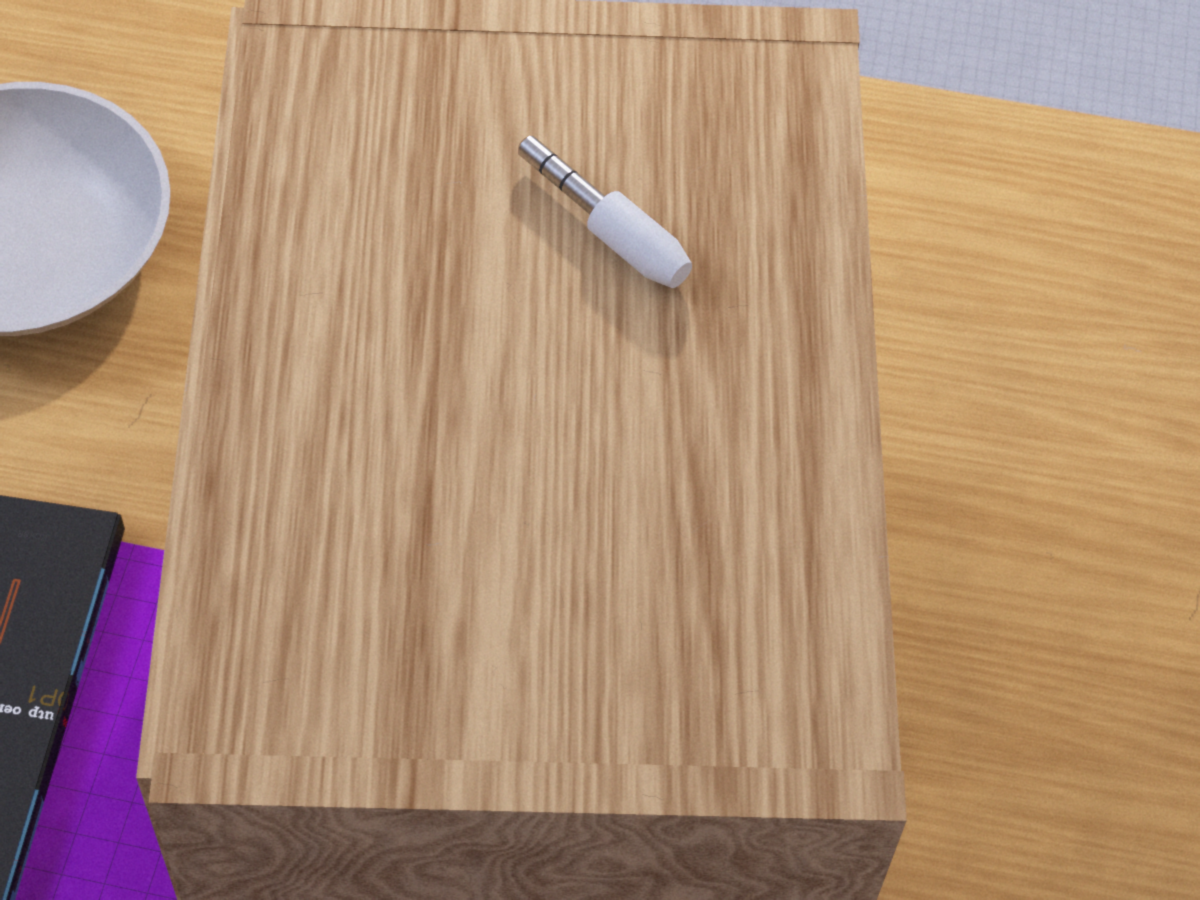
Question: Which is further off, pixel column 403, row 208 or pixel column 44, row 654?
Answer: Pixel column 44, row 654

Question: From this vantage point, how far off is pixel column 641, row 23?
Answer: 642mm

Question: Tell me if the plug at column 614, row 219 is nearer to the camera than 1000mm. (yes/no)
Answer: Yes

